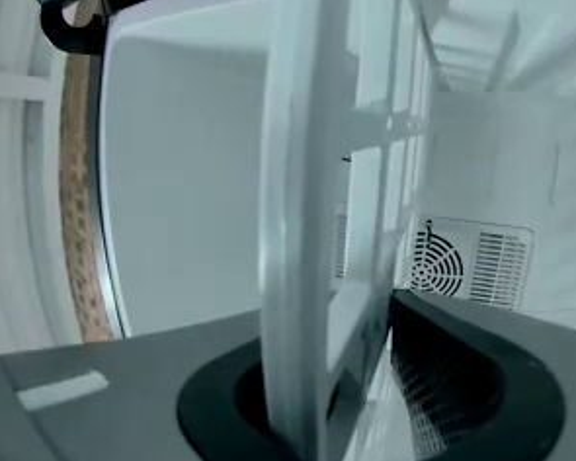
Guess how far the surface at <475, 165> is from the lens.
22 cm

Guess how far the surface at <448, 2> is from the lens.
6 cm

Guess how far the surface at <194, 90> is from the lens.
17 cm

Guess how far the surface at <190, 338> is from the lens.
9 cm

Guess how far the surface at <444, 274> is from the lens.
26 cm

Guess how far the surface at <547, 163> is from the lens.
18 cm

